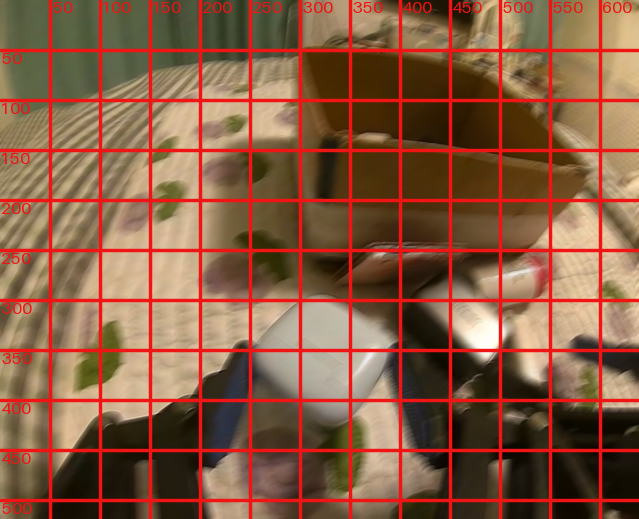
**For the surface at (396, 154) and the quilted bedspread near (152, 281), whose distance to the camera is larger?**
The quilted bedspread near (152, 281)

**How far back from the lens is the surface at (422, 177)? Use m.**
0.135 m

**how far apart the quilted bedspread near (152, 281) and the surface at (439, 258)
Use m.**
0.178 m

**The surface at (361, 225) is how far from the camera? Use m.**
0.161 m

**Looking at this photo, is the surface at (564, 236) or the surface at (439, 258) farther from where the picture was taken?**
The surface at (564, 236)

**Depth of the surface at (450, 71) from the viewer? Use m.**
0.247 m

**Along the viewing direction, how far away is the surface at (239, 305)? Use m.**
0.162 m

